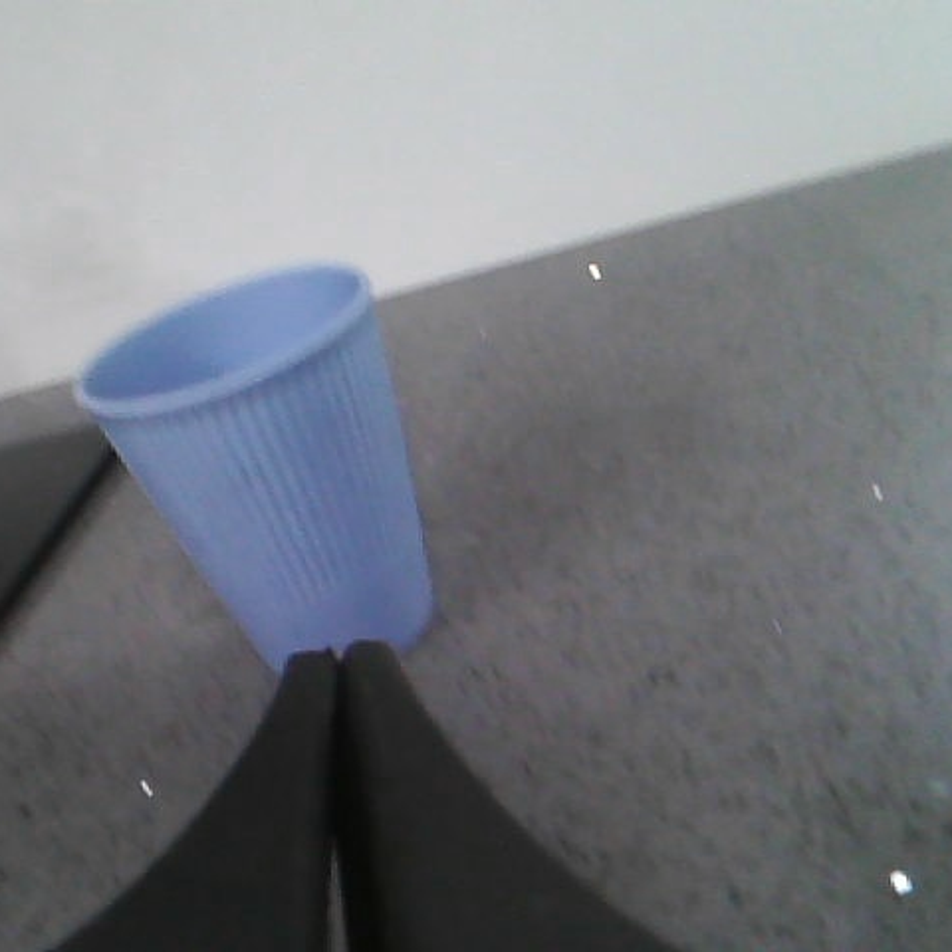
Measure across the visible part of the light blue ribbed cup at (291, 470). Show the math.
Real size ≈ 6.4 cm
Edges: (156, 503), (403, 444)
Size in pixels = √((403 − 156)² + (503 − 444)²) = 254 px
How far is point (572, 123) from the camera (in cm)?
52.0
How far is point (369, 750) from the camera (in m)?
0.088
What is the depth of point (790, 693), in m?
0.231
